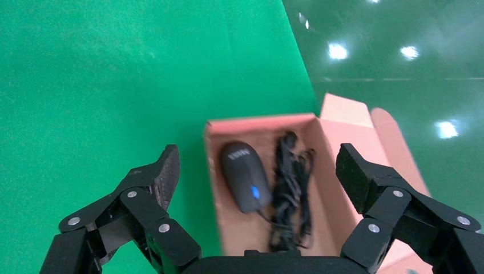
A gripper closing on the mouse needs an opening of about 0.053 meters.
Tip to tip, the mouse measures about 0.099 meters.
